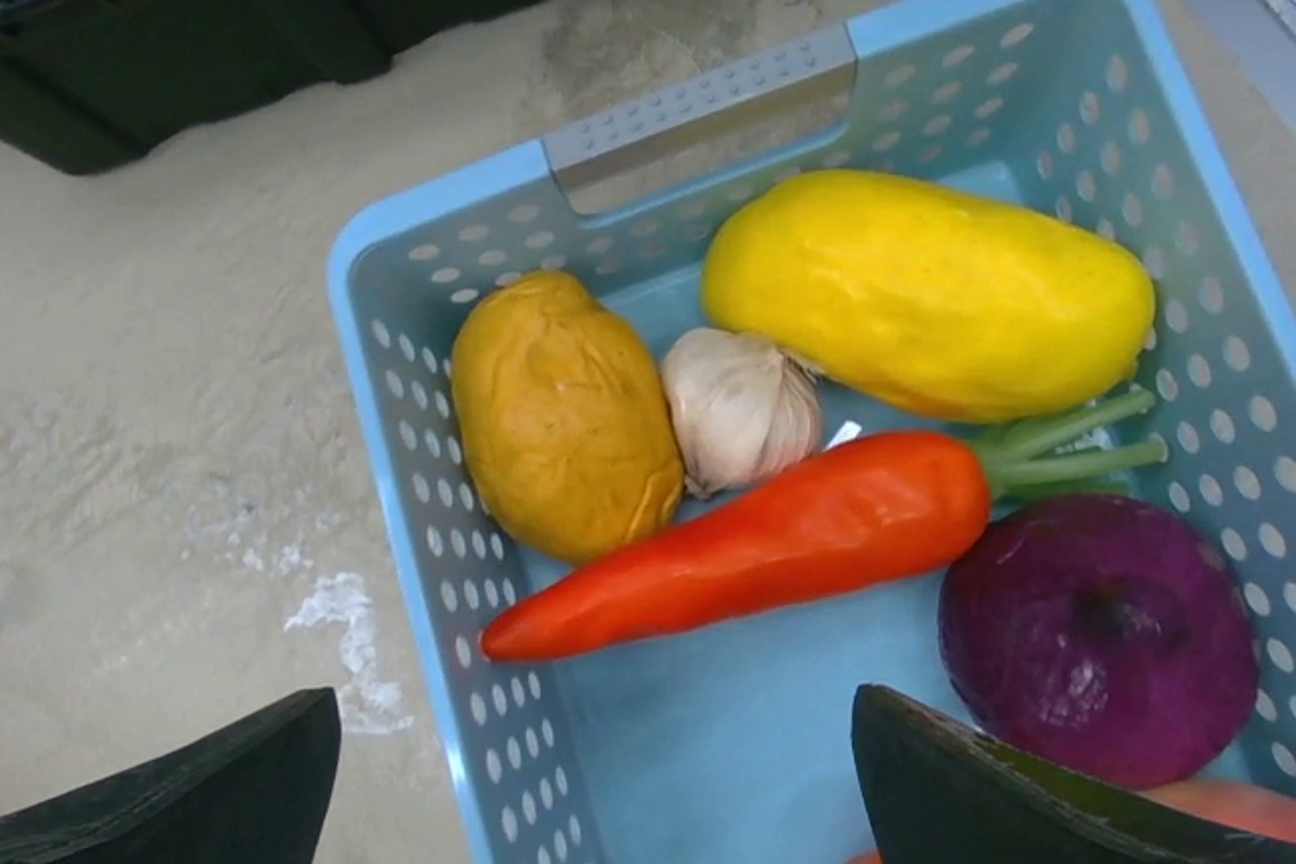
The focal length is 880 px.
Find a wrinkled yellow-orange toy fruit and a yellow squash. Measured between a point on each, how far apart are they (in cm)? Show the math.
Wrinkled yellow-orange toy fruit: at (573, 461), depth: about 24.2 cm
Yellow squash: at (963, 306), depth: about 22.0 cm
Offset across the image: about 10.7 cm
Depth offset = 24.2 - 22.0 = 2.2 cm
Distance = sqrt(offset across the image^2 + depth offset^2) = sqrt(10.7^2 + 2.2^2) = 10.9 cm
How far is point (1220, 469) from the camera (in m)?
0.219
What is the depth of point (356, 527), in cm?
30.9
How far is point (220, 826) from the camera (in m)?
0.099
